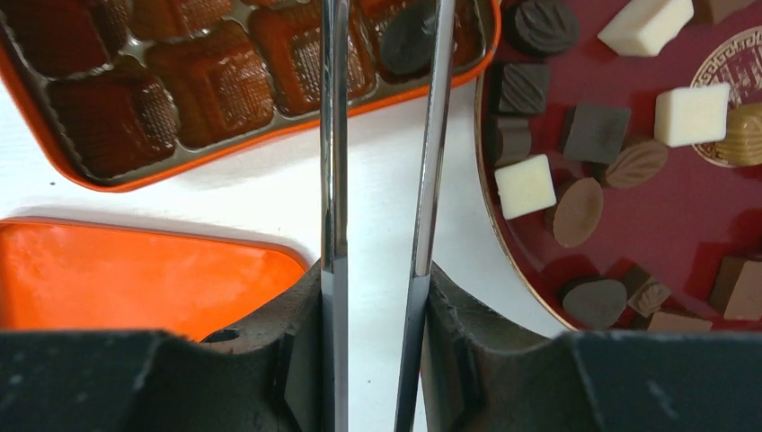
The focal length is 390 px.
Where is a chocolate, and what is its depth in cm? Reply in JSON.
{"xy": [596, 123], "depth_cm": 18.6}
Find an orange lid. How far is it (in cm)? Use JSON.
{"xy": [93, 276], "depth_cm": 22.5}
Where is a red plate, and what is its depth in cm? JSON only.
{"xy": [684, 220], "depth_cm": 21.7}
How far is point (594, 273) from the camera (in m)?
0.22
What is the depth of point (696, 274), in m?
0.23
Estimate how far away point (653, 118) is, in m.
0.20
